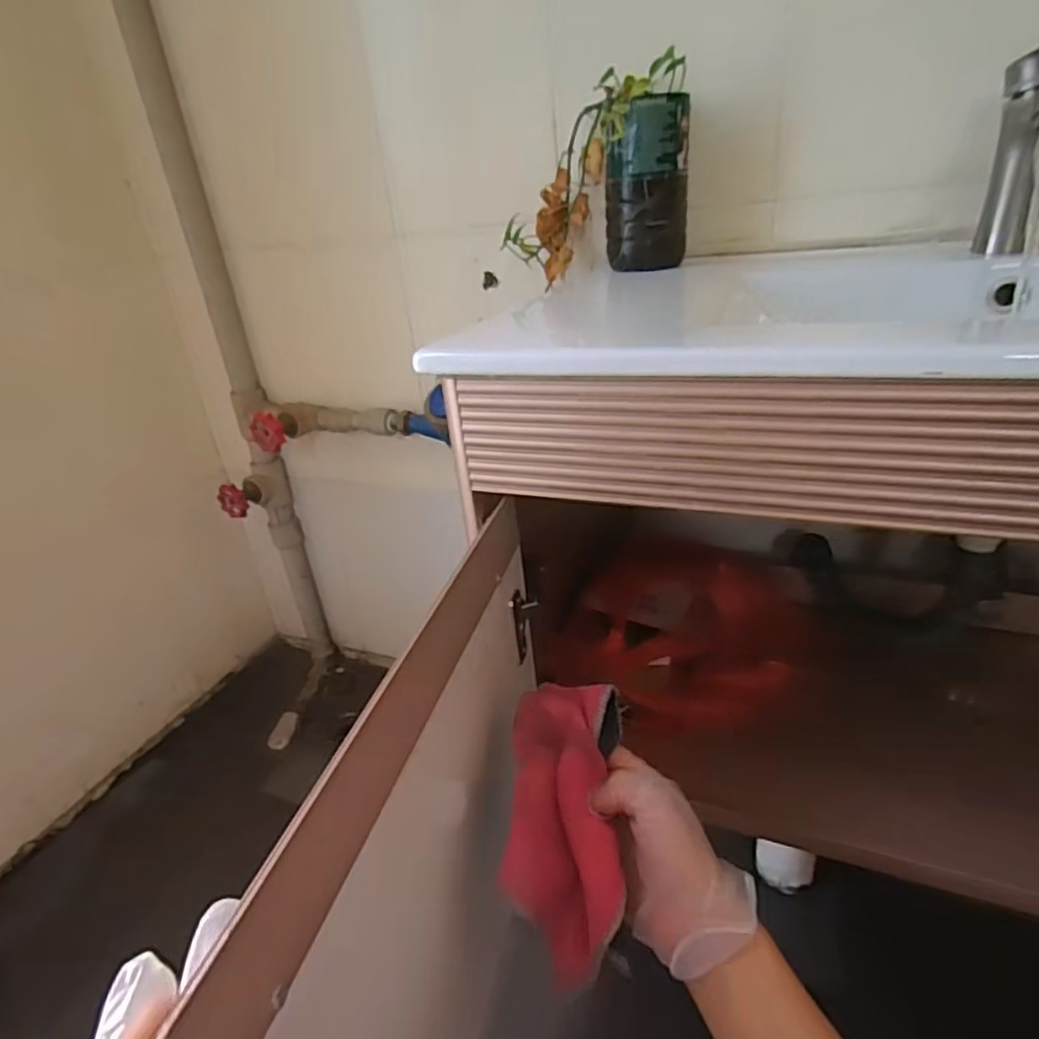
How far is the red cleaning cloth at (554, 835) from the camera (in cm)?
36.3
